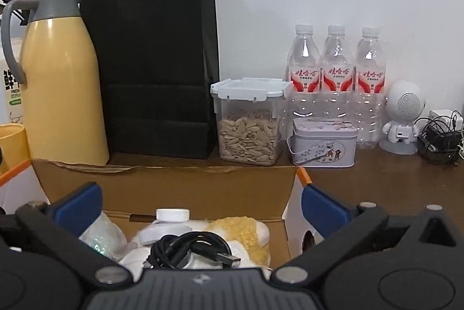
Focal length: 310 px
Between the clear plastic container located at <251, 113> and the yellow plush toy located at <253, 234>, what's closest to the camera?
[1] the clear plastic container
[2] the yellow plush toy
2

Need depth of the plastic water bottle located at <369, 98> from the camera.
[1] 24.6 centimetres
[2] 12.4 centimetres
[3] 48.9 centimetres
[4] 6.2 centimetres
3

